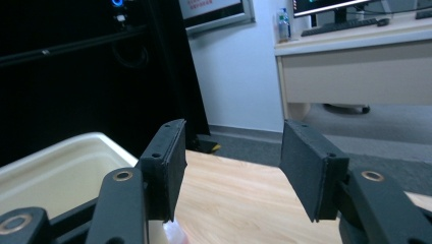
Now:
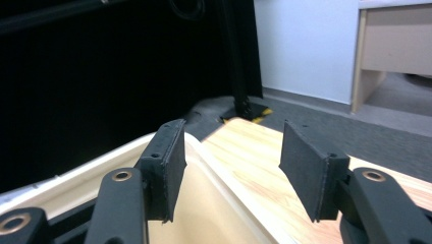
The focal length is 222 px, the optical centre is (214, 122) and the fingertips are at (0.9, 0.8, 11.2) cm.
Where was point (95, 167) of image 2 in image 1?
[24, 164]
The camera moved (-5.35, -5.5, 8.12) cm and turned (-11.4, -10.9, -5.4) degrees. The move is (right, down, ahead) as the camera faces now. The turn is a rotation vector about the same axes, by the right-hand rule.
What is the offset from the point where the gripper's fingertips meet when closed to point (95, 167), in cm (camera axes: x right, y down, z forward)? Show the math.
Same point in image 1: (24, 164)
Lens distortion: small
With the camera's turn undone = (24, 164) rotated by (11.4, 10.9, 5.4) degrees = (88, 103)
Shift in y = 103 - 167 = -64 px
Pixels from centre = 103 - 122 = -19 px
Depth = (focal length × move down - pixels from centre × move ahead) / shift = (222 × (-5.5) - (-19) × 8.12) / (-64) = (-1221 - (-154.28)) / (-64) = -1066.72 / (-64) = 16.7 cm
Right of the camera = (x - centre x) × depth / focal length = (95 - 214) × 16.7 / 222 = -9.0 cm
Down from the camera = (y - centre y) × depth / focal length = (167 - 122) × 16.7 / 222 = 3.4 cm
Offset = (right, down, depth) - fingertips = (-9.0, 3.4, 16.7) - (0.9, 0.8, 11.2) = (-9.9, 2.6, 5.5) cm
Is that point where the fingertips would close? no
